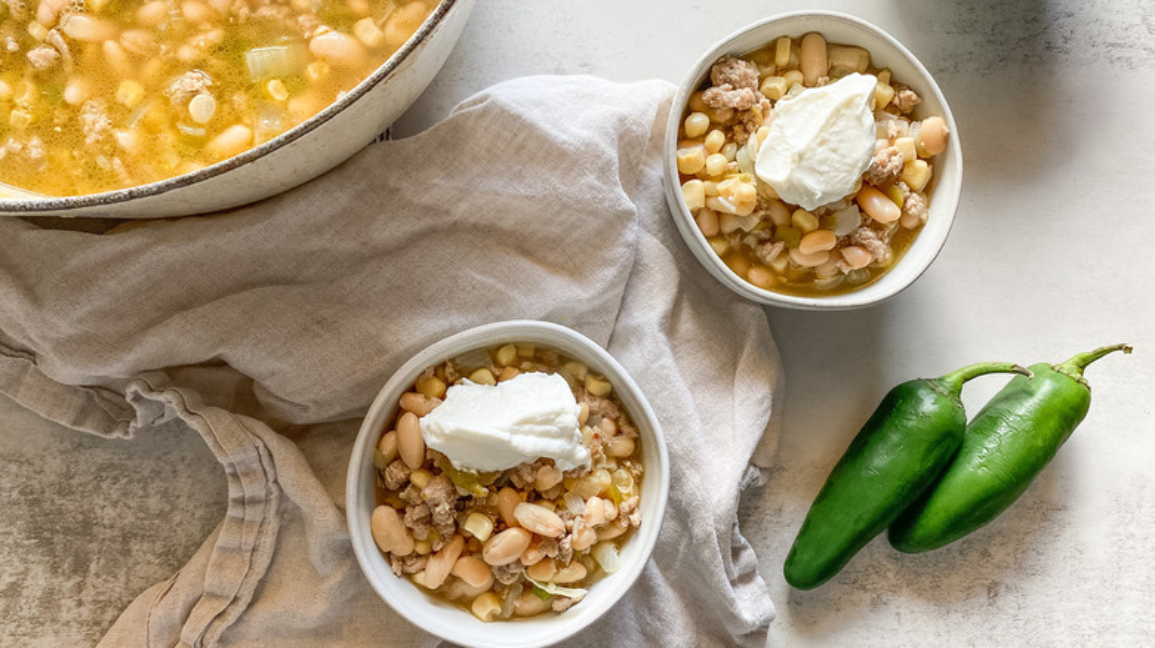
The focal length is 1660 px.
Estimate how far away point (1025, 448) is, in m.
0.60
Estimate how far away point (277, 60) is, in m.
0.54
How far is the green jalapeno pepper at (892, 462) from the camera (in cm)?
59.4
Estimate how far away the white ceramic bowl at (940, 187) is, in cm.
57.7
